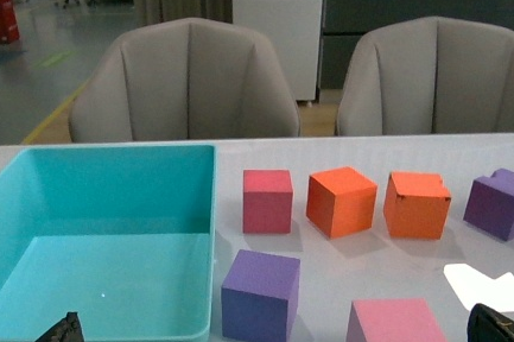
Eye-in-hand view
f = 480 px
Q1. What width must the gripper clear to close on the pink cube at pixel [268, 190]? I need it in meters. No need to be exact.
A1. The true width of the pink cube at pixel [268, 190] is 0.06m.

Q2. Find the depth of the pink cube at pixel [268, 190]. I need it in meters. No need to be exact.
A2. The distance from the camera to the pink cube at pixel [268, 190] is 0.56m.

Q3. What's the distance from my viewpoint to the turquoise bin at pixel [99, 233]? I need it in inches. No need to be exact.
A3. The distance between the lens and the turquoise bin at pixel [99, 233] is 24in.

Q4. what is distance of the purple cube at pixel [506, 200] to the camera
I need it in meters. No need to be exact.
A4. The range from the camera to the purple cube at pixel [506, 200] is 0.54m.

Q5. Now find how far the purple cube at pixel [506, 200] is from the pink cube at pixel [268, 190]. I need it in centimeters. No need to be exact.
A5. The distance separating the pink cube at pixel [268, 190] and the purple cube at pixel [506, 200] is roughly 27cm.

